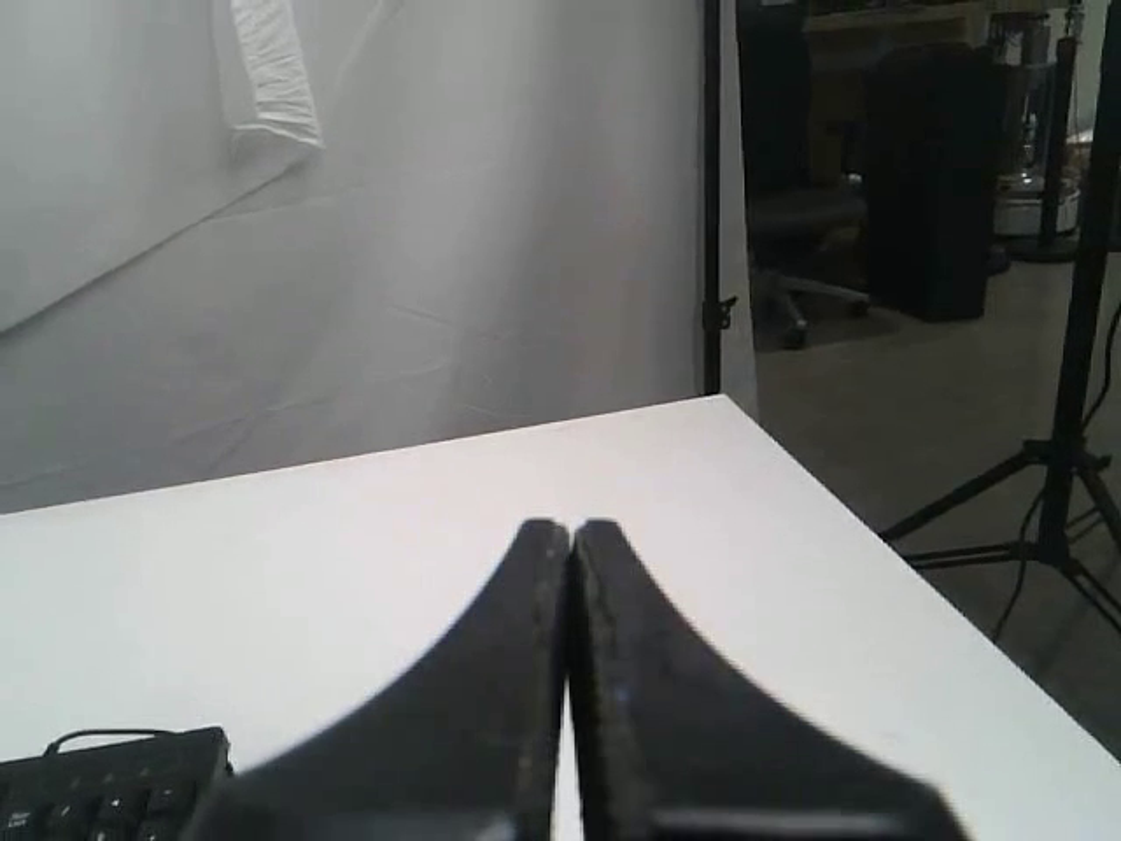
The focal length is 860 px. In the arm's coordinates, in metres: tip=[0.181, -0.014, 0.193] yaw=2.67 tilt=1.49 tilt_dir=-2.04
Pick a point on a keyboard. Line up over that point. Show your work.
Keyboard: pixel (133, 789)
Going straight down, the gripper lands: below the picture
Offset right in the picture ~ -0.176 m
Offset up in the picture ~ 0.143 m
Picture right, in the arm's axes = (cos(yaw), sin(yaw)) = (cos(2.67), sin(2.67)) = (-0.891, 0.454)
Picture up, in the arm's axes = (-sin(yaw), cos(yaw)) = (-0.454, -0.891)
Move = offset right * picture right + offset up * picture up = -0.176 * (-0.891, 0.454) + 0.143 * (-0.454, -0.891) = (0.092, -0.207) m
New position = tip + move = (0.181, -0.014) + (0.092, -0.207) = (0.273, -0.221) m
Length of the move = sqrt(0.092**2 + (-0.207)**2) = 0.227 m
Lined up before moving (within 0.02 m)? 0.227 >= 0.02, so no
